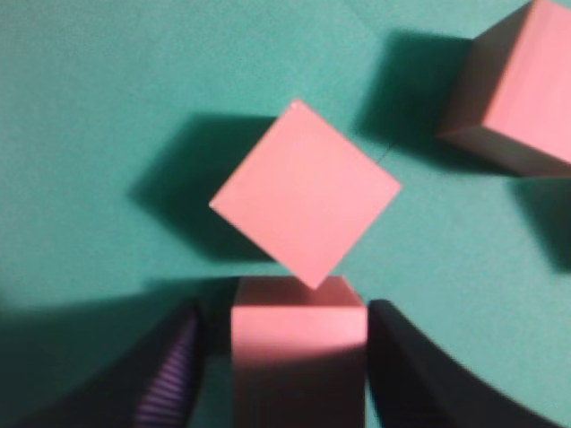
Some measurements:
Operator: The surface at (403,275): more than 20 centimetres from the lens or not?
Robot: no
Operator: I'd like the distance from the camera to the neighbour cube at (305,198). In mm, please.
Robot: 98 millimetres
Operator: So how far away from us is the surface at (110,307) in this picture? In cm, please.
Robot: 12.8 centimetres
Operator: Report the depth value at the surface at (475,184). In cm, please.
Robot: 12.9 centimetres
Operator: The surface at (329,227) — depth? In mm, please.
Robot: 98 millimetres
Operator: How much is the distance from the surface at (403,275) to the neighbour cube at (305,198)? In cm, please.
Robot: 5.0 centimetres
